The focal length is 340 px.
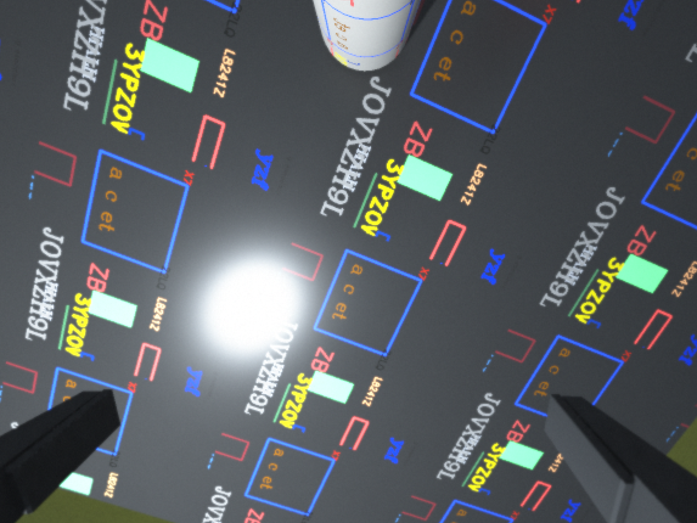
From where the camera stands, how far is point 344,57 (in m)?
0.238

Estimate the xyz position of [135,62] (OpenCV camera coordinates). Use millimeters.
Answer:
(-160, -150, 264)

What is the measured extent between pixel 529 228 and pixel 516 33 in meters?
0.148

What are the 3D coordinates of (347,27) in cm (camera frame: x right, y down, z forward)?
(0.0, -12.7, 18.7)

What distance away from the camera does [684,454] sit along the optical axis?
134.1 centimetres

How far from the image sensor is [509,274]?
0.294 metres

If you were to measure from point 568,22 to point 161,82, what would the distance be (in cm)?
30.8

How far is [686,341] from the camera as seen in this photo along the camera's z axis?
0.303 metres

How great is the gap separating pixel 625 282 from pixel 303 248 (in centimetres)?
28.9

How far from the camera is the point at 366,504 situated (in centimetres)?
36.0

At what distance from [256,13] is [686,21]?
0.316 meters

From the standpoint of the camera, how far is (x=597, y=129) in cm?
26.3

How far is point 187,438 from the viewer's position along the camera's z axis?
346mm

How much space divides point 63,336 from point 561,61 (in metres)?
0.486

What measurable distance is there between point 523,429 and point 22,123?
1.709 ft

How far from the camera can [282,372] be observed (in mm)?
324

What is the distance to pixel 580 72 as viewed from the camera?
25.4cm

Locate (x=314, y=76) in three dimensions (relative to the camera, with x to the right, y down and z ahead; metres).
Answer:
(-0.026, -0.141, 0.262)
